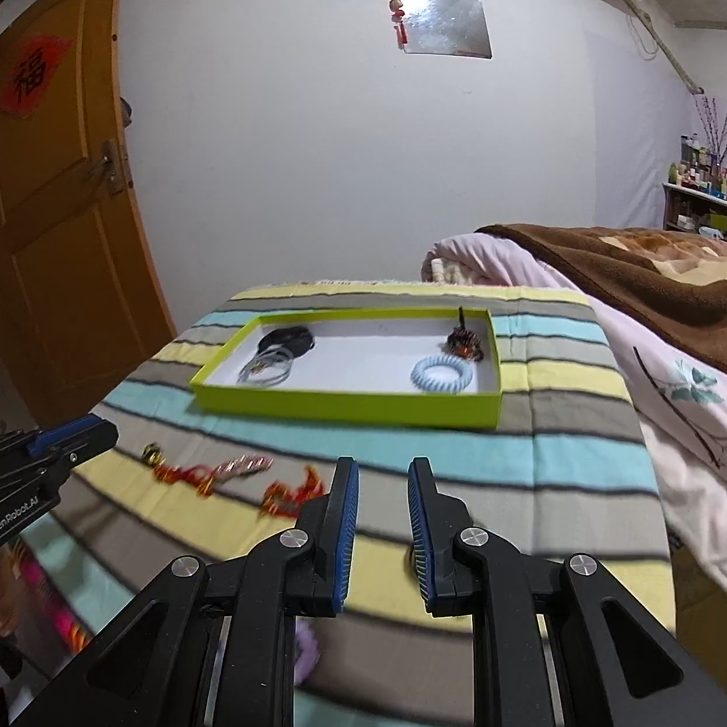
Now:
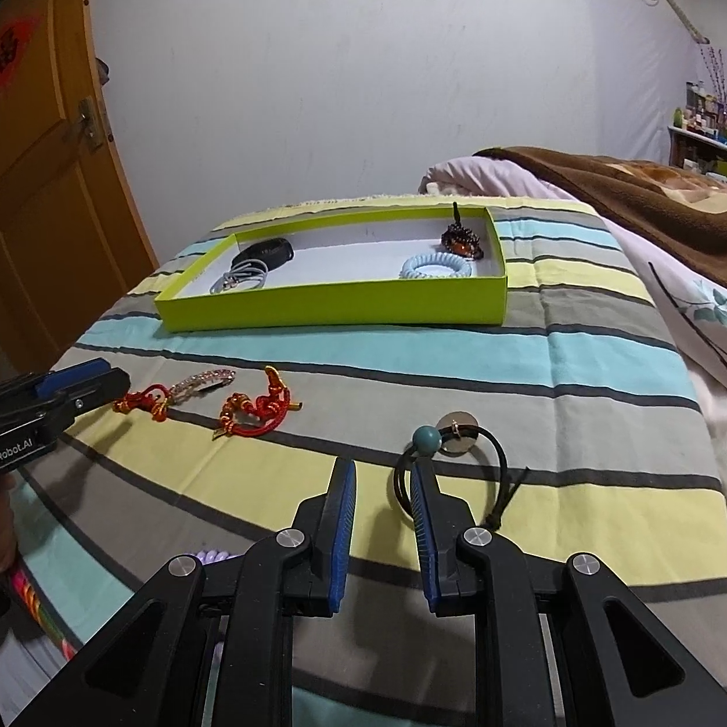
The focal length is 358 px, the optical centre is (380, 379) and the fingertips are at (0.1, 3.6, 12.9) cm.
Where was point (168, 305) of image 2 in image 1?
[204, 389]
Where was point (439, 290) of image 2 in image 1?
[443, 402]
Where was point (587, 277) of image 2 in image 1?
[572, 379]
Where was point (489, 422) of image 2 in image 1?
[481, 514]
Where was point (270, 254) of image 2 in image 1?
[293, 343]
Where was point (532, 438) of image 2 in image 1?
[513, 527]
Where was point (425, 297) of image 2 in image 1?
[431, 407]
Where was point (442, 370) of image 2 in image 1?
[444, 469]
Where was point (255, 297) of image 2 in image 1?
[284, 396]
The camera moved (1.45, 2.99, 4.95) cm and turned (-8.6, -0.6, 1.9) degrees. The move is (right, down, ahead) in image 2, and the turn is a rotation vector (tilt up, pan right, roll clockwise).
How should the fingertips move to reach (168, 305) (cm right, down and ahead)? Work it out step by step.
Same point in image 1: (204, 389)
Lens distortion: too large to triangulate
Estimated depth ≈ 25.4 cm
Right of the camera ≈ -17.5 cm
Down from the camera ≈ -6.1 cm
Offset = (right, down, depth) - fingertips = (-17.5, -6.1, 25.4) - (0.1, 3.6, 12.9) = (-17.6, -9.7, 12.5) cm
Between the fingers? no
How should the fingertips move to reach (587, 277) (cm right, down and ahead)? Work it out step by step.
Same point in image 1: (572, 379)
Lens distortion: too large to triangulate
Estimated depth ≈ 23.8 cm
Right of the camera ≈ 16.2 cm
Down from the camera ≈ -7.9 cm
Offset = (right, down, depth) - fingertips = (16.2, -7.9, 23.8) - (0.1, 3.6, 12.9) = (16.1, -11.5, 10.9) cm
Between the fingers? no
